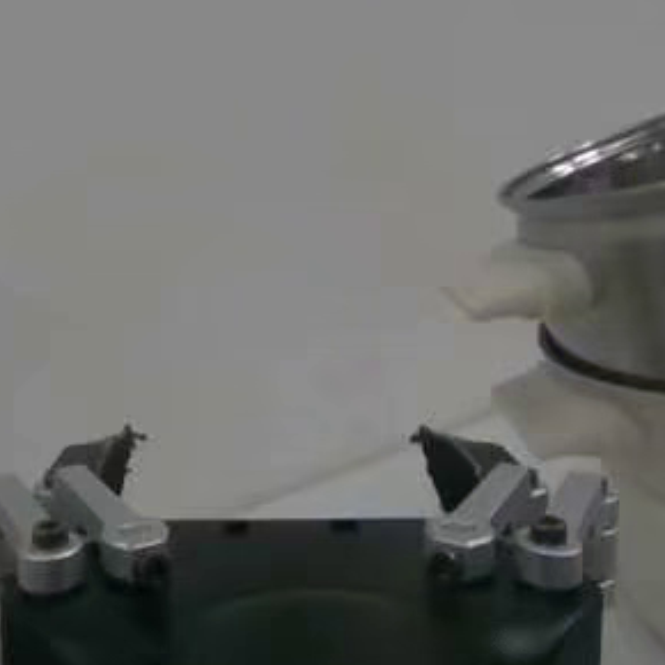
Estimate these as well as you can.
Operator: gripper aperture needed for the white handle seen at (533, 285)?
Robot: That'd be about 4.7 centimetres.
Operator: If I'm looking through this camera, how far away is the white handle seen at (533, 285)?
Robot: I'd say 29.6 centimetres.
